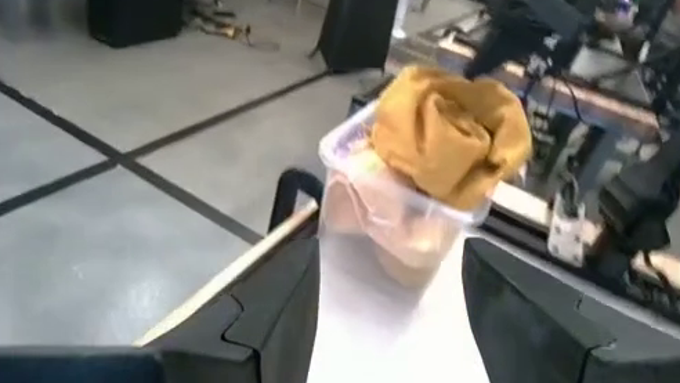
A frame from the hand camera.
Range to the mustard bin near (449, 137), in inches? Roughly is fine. 17 in
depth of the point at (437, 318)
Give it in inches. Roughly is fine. 20 in
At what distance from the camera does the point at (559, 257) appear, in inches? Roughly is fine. 25 in
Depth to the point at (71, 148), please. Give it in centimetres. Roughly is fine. 212 cm
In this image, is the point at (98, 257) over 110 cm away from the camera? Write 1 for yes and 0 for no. 1
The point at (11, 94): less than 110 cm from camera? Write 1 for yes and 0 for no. 0
